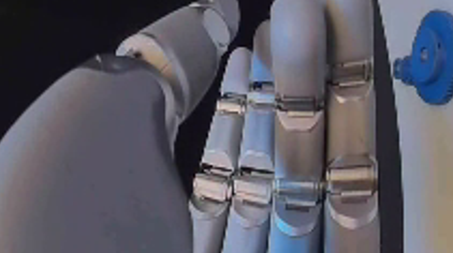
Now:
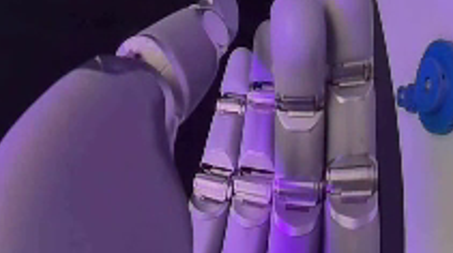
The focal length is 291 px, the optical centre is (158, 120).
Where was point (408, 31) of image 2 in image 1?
[404, 3]
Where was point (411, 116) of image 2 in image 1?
[407, 88]
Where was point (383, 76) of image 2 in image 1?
[380, 51]
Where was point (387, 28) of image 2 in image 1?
[383, 4]
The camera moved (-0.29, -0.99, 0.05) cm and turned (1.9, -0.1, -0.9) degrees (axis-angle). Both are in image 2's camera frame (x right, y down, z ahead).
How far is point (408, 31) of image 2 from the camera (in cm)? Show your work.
In image 1: (404, 3)
Lens distortion: too large to triangulate
Estimated depth ~ 21.8 cm
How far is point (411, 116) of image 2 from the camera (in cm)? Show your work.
In image 1: (407, 88)
Lens distortion: too large to triangulate
Estimated depth ~ 21.7 cm
